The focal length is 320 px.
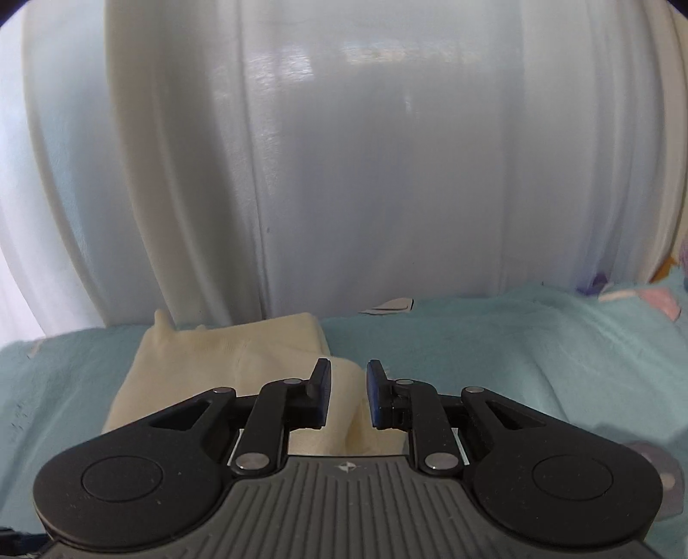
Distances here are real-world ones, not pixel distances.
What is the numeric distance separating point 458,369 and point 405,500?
0.24 metres

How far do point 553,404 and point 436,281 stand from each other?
27.0 cm

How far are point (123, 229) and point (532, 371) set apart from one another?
495 mm

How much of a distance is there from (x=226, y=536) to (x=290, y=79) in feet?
1.24

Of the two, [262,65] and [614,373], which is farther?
[262,65]

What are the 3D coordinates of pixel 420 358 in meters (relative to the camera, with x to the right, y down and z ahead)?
(0.069, 0.064, 0.288)

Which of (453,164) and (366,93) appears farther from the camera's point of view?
(453,164)

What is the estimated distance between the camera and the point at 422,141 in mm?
347

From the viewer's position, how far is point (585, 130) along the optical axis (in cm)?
31.8

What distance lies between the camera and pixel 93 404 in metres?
0.27

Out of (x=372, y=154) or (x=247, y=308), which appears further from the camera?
(x=247, y=308)

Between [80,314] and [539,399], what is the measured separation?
2.146 feet

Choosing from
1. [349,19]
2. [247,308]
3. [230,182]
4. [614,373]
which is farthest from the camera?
[247,308]

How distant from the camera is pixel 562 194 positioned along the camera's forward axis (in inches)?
14.70

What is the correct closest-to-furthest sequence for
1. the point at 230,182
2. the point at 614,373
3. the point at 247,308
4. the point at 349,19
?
the point at 614,373 → the point at 349,19 → the point at 230,182 → the point at 247,308

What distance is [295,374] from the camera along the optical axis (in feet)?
0.92

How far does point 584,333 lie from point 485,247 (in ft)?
0.67

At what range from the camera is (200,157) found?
12.58 inches

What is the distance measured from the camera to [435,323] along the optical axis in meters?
0.33

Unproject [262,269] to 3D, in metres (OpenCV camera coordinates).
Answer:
(-0.111, -0.026, 0.418)

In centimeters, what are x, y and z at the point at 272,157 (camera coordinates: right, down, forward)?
(-8.6, -15.3, 34.5)

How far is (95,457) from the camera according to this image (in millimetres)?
44

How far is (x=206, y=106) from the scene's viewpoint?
0.30 m
